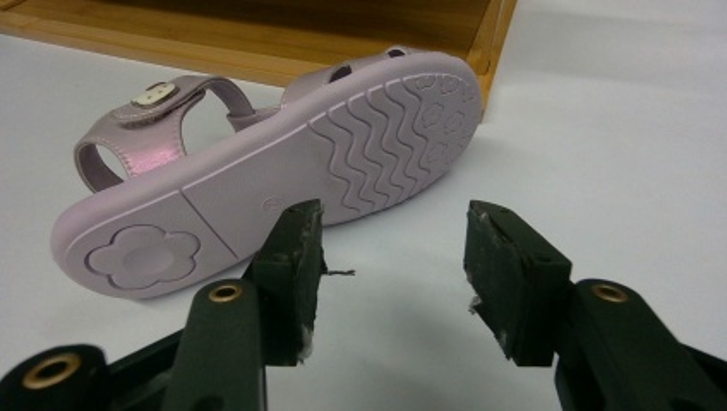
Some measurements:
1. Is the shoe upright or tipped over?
It is tipped onto its side, with the sole showing.
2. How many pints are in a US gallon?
There are 8 pints in a US gallon.
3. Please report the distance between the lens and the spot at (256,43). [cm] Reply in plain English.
In camera coordinates, the spot at (256,43) has a depth of 28.1 cm.
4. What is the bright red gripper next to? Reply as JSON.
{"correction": "the gripper is not bright red; it is dark, nearly black", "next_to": "a sandal"}
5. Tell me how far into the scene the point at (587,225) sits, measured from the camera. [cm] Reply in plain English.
In this image, the depth of the point at (587,225) is roughly 16.8 cm.
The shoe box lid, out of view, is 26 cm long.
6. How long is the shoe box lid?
26 cm
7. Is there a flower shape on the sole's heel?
Yes, a flower outline is moulded into the heel.
